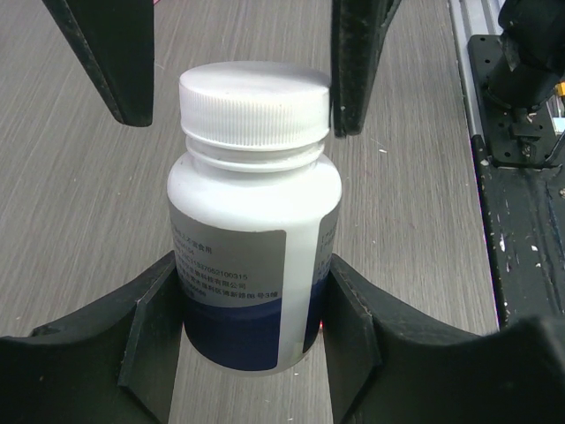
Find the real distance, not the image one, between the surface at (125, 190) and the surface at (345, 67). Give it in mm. 371 mm.
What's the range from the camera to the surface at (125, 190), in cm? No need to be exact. 41 cm.
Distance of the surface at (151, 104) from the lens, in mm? 122 mm.
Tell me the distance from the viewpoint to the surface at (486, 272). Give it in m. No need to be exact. 0.37 m.
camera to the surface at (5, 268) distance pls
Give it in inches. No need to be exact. 14 in.
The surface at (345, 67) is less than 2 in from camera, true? No.
